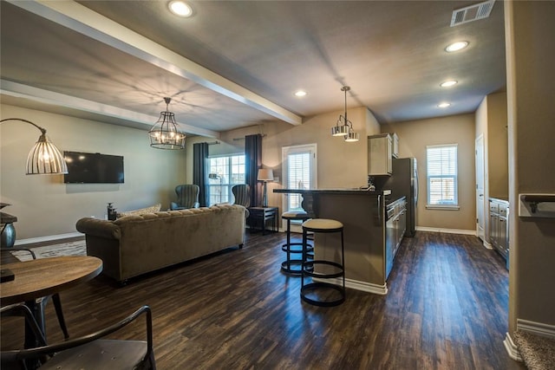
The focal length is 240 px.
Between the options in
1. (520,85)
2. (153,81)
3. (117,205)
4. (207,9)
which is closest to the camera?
(520,85)

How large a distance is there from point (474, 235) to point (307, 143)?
4266 millimetres

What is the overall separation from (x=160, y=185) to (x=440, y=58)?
24.5 ft

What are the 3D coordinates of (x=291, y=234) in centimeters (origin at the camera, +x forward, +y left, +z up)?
(583, -34, -118)

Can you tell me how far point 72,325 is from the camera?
2.15 meters

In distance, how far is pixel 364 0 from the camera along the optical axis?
2.14 m

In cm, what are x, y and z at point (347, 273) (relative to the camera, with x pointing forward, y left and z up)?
(290, -83, -106)

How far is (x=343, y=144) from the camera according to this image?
535 centimetres

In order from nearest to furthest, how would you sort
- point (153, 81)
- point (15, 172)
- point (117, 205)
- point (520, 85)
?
point (520, 85) < point (153, 81) < point (15, 172) < point (117, 205)

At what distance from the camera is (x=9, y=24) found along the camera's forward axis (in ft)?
8.03

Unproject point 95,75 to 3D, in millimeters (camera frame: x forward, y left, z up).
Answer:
(3586, 2677, 1610)

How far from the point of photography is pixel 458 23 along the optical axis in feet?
7.99

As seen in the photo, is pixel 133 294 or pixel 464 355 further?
pixel 133 294

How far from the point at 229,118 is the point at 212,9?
3806 millimetres

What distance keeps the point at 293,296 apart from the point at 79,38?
145 inches

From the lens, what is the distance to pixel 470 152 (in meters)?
5.54

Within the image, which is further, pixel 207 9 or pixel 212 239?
pixel 212 239

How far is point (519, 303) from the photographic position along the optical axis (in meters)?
1.72

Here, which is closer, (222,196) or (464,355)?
(464,355)

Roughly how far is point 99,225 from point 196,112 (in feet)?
10.8

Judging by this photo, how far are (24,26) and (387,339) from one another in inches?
177

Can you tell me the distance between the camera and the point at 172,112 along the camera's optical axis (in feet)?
17.8

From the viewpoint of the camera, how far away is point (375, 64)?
3270mm
